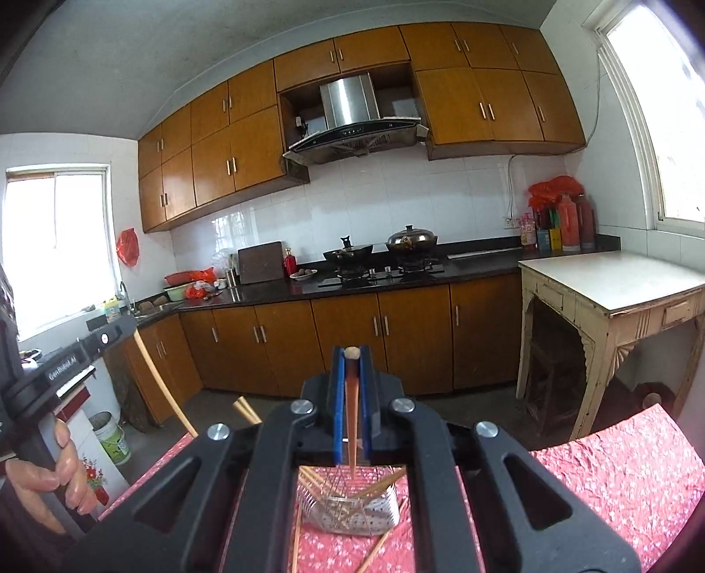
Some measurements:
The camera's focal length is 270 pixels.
The image puts point (281, 65) at a depth of 4 feet.
Of point (383, 503) and point (427, 337), the one sitting further away is point (427, 337).
Of the two, point (278, 433) and point (512, 189), the farther is point (512, 189).
The distance between the lens and point (405, 243) is 5 feet.
Straight-line distance, point (278, 433) to point (281, 65): 7 feet.
